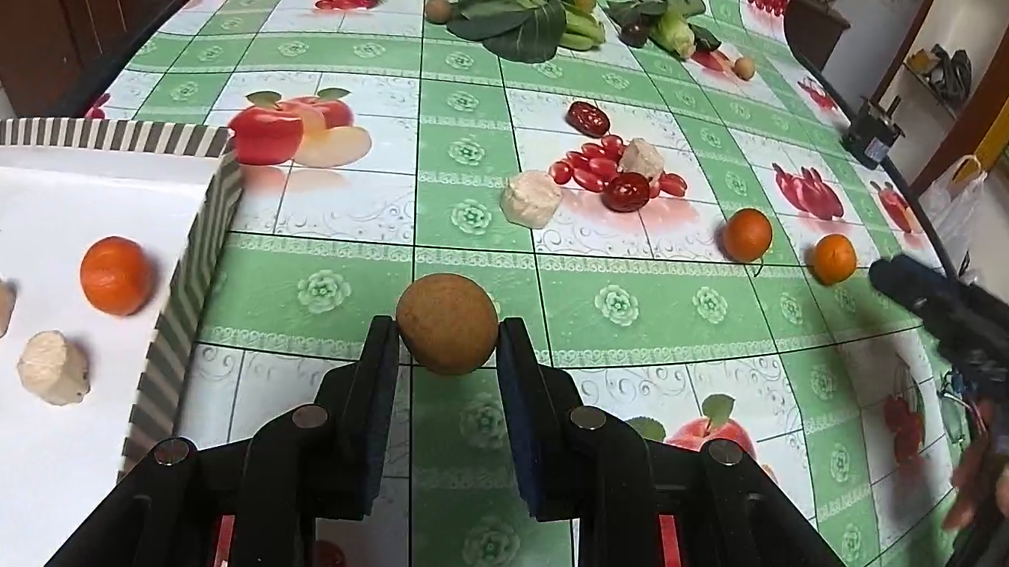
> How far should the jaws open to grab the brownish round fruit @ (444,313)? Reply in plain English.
Width-wise, the brownish round fruit @ (444,313) comes in at 2.5 centimetres.
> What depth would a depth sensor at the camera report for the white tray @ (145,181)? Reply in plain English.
From the look of it, the white tray @ (145,181) is 20.4 centimetres from the camera.
